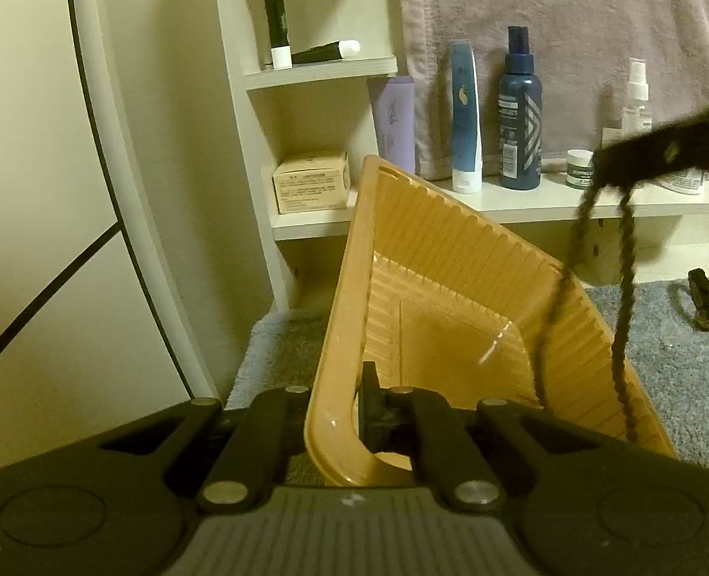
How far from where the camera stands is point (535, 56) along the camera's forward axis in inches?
13.40

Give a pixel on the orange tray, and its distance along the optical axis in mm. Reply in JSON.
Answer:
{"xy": [455, 270], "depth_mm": 342}

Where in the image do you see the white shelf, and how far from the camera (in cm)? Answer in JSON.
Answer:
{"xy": [536, 201], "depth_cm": 35.6}

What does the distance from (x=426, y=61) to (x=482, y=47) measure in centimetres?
5.7

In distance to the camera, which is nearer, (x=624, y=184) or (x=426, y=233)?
(x=624, y=184)

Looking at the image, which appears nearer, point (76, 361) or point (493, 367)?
point (493, 367)

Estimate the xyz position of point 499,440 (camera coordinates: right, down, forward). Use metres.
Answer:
(0.029, 0.030, 0.078)

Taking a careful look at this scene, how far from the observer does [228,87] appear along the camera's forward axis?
0.39 metres

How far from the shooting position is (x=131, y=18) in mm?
340

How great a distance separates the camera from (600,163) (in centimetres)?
14.5

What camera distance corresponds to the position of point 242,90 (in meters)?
0.30

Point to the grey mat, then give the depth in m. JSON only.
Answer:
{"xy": [708, 362], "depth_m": 0.275}

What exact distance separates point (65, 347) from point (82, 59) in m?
0.28

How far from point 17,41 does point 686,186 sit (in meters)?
0.65

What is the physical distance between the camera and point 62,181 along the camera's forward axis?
315 mm

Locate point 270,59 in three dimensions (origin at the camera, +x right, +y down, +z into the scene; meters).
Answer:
(-0.076, -0.204, 0.339)

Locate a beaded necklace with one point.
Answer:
[622, 316]

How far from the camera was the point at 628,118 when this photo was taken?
0.33 meters

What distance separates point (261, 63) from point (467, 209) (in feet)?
0.71

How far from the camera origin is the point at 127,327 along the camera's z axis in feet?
1.37

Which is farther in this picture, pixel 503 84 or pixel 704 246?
pixel 704 246
